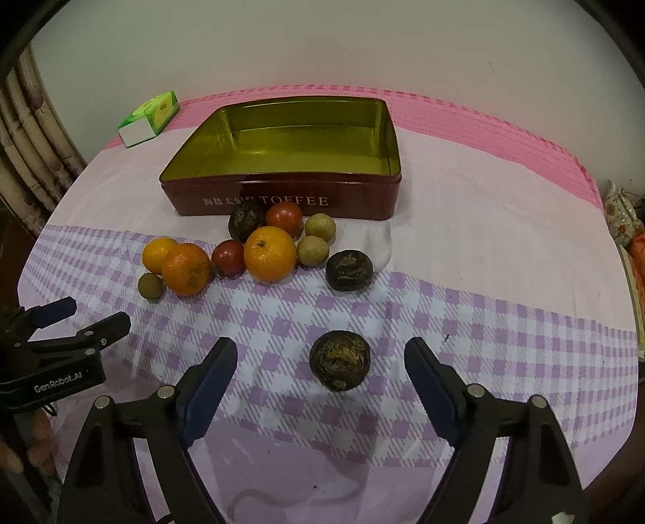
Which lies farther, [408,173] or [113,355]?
[408,173]

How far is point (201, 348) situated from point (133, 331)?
84mm

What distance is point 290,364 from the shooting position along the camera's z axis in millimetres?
163

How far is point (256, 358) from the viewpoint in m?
0.17

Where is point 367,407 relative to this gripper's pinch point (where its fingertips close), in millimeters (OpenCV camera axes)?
(30, 52, 16)

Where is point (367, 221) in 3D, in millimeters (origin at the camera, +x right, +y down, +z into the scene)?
(42, -47, 217)

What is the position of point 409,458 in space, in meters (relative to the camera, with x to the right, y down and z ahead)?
(0.060, 0.124, 0.125)

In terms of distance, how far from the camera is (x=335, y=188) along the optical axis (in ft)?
0.62

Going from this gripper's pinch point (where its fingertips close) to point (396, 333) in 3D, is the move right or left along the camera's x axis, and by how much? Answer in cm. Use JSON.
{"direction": "right", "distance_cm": 5.2}

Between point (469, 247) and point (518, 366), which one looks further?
point (469, 247)

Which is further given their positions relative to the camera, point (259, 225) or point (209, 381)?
point (259, 225)

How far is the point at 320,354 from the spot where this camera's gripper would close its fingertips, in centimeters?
2.2

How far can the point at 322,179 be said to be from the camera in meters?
0.18

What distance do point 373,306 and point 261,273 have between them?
84 mm

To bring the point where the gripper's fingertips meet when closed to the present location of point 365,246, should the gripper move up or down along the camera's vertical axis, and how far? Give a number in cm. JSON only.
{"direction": "up", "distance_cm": 6.0}

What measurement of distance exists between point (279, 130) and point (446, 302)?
1.008 ft

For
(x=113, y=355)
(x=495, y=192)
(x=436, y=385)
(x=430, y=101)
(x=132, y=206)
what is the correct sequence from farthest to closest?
(x=430, y=101)
(x=132, y=206)
(x=495, y=192)
(x=113, y=355)
(x=436, y=385)

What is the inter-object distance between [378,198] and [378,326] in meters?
0.10

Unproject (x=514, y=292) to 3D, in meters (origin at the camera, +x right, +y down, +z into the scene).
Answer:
(0.177, 0.017, 0.175)

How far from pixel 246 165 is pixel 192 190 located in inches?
3.63

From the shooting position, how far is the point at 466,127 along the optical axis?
31.1cm

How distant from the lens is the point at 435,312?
17.3 centimetres

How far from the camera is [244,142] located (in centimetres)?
30.5

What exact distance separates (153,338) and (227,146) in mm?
273

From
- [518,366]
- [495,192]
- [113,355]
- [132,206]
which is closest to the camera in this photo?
[518,366]

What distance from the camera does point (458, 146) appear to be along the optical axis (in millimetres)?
281

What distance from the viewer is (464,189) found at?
237 millimetres
